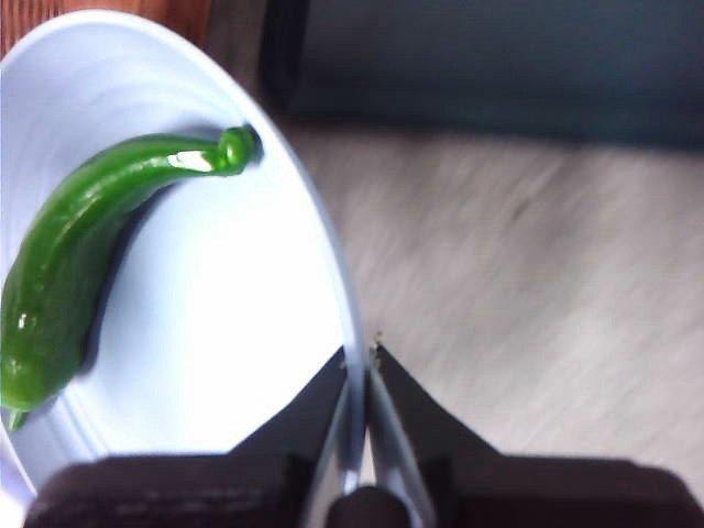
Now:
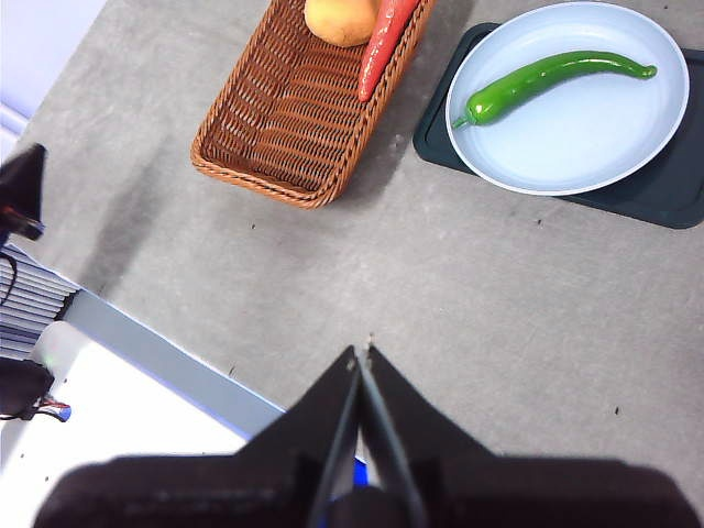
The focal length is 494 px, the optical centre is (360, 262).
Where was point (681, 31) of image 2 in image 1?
out of view
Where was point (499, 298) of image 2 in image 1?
[467, 381]
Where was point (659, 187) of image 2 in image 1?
out of view
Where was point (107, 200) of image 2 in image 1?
out of view
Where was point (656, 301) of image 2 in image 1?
out of view
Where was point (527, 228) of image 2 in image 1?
[488, 228]
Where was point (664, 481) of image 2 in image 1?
on the gripper
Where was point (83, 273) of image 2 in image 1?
out of view
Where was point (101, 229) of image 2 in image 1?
out of view
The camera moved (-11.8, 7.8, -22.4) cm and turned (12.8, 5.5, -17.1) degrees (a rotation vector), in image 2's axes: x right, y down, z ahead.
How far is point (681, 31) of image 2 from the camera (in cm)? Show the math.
Match in image 1: out of view, so can't triangulate
Depth by eye ≈ 44.8 cm
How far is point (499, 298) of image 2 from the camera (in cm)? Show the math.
Match in image 1: (467, 381)
Lens distortion: small
With the camera's turn undone = (467, 381) rotated by (-12.8, -5.5, 17.1) degrees = (366, 525)
Parallax in y = 525 − 298 = 227 px
Pixels from centre = 525 − 262 = 263 px
Depth = (focal length × move down − pixels from centre × move ahead) / parallax = (494 × 7.8 − 263 × (-22.4)) / 227 = (3853.2 − (-5891.2)) / 227 = 9744.4 / 227 = 42.9 cm
